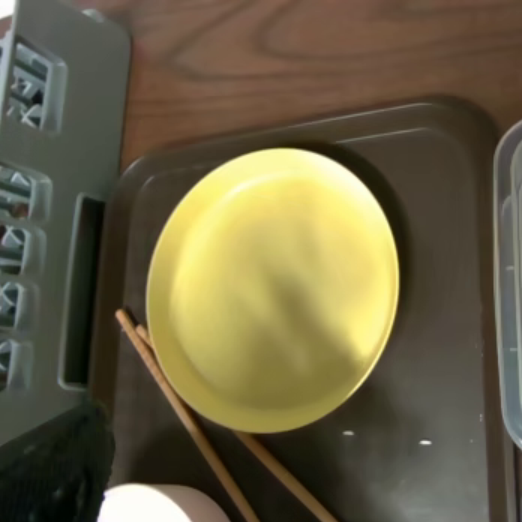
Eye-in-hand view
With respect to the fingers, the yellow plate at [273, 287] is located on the left.
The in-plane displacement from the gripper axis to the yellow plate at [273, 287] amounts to 2 inches left and 3 inches down.
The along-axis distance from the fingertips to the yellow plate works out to 9 inches.
